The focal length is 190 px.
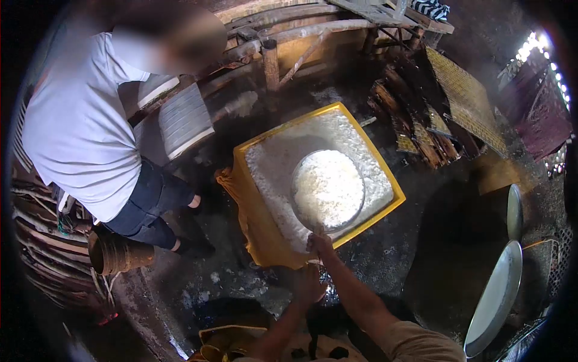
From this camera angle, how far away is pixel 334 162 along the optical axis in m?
0.652

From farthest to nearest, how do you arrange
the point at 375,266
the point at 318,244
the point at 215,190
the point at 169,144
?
the point at 215,190 → the point at 375,266 → the point at 169,144 → the point at 318,244

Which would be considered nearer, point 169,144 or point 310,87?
point 169,144

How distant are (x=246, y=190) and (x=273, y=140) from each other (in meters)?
0.243

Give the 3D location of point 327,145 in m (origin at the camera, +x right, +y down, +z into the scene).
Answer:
(0.136, -0.162, 0.782)

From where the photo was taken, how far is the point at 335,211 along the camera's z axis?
65.3 cm

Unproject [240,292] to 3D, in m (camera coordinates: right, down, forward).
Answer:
(-0.399, 0.791, 1.131)

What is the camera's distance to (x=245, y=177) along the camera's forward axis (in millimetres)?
762

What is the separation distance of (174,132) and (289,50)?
1034 millimetres

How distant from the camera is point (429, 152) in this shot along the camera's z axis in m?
0.735

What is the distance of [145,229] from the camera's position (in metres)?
0.509

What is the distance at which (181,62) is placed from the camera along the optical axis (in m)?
0.593

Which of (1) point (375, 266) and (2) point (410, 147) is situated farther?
(1) point (375, 266)

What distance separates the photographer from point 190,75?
1.890ft

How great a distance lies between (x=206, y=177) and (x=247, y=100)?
2.314 feet

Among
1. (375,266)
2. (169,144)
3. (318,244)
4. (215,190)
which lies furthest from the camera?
(215,190)

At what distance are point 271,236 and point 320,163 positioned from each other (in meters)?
0.336

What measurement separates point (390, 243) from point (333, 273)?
990 mm

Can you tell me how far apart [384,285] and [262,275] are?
89.8cm

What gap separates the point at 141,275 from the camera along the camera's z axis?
111.4 centimetres

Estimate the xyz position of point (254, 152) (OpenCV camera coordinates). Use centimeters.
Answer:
(-17.4, -13.0, 76.7)

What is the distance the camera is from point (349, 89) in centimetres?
153.2

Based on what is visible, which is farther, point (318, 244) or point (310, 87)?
point (310, 87)
